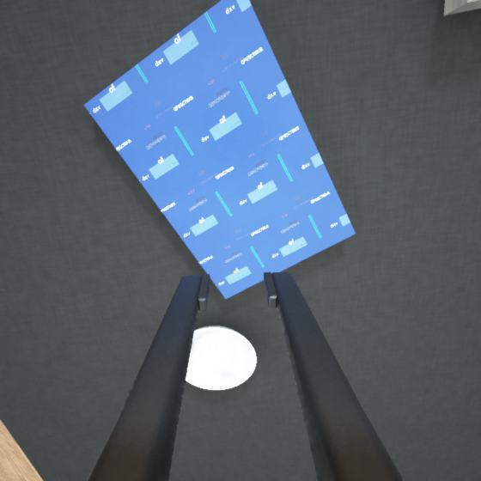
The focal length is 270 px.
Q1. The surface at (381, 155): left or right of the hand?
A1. Right, I think.

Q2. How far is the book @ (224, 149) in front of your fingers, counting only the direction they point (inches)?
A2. 7.2 inches.

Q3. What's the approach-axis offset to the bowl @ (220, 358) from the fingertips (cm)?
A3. That'd be 19.3 centimeters.

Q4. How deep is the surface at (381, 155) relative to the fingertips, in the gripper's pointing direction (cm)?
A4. Looks like 19.6 centimeters.

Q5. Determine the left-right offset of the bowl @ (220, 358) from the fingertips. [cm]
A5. That's 2.1 centimeters left.

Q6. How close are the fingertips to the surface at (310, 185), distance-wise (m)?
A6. 0.196 meters.

